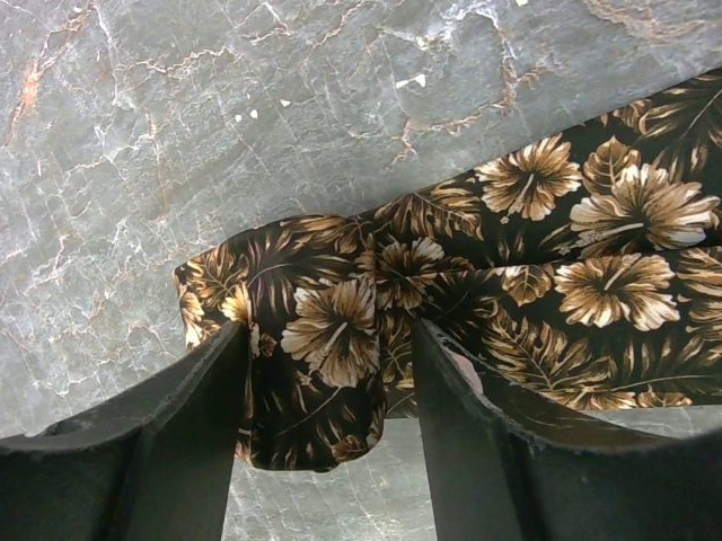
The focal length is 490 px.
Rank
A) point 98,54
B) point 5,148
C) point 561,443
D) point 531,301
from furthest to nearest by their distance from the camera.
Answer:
point 5,148, point 98,54, point 531,301, point 561,443

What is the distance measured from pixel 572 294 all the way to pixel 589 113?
45 mm

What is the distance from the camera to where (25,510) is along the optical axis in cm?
4.5

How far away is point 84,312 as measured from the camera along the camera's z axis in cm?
23.7

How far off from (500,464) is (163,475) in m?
0.051

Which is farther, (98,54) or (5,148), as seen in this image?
(5,148)

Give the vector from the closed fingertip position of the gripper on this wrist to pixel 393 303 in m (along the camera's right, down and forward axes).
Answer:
(0.020, -0.009, 0.003)

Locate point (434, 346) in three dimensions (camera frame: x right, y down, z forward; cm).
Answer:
(1.8, 1.8, 11.9)

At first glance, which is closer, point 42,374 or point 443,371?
point 443,371

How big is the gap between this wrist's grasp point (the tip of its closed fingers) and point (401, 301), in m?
0.024

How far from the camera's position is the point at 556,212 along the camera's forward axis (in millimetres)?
128

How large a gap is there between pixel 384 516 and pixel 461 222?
0.113 m

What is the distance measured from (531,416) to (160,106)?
175mm

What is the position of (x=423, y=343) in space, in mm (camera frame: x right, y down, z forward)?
(16, 19, 130)

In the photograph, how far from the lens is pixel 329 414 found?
0.120m

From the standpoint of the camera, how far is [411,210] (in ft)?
0.476

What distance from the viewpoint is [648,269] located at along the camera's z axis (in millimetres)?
115

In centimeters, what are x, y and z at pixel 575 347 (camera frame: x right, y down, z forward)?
(5.4, 2.0, 12.6)

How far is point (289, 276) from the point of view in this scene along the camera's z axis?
0.391ft

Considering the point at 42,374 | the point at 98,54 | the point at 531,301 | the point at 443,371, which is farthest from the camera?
the point at 42,374

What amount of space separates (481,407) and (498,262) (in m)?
0.062

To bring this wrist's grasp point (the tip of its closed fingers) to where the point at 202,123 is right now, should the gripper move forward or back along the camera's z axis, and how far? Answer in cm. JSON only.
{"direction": "forward", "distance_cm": 3.0}

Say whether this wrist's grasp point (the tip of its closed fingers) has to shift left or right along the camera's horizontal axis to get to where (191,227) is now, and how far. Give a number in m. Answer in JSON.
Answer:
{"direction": "left", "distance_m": 0.058}

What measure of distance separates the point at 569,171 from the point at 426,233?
4.1cm

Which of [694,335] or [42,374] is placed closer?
[694,335]

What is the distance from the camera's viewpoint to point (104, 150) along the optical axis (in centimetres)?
20.6

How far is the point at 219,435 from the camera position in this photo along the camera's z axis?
10.7 cm
